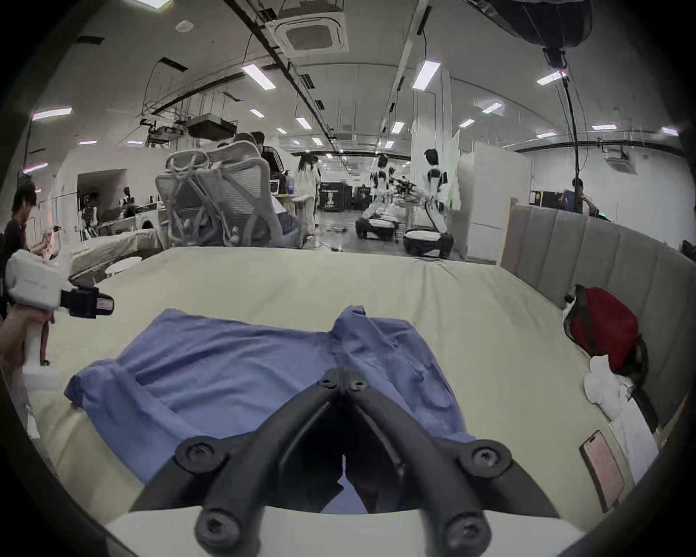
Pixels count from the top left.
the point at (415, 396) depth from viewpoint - 0.245 m
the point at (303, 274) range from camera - 0.691 m
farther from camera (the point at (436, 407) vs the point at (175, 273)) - The point at (175, 273)
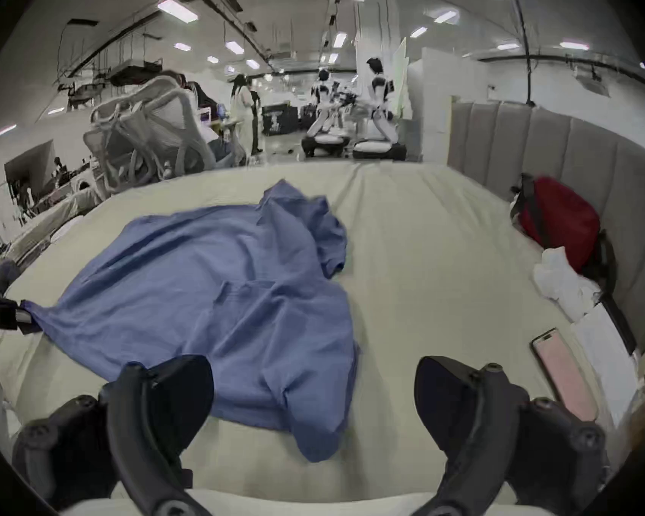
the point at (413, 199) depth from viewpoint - 0.518 m
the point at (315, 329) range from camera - 0.207 m
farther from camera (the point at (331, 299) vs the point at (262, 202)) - The point at (262, 202)
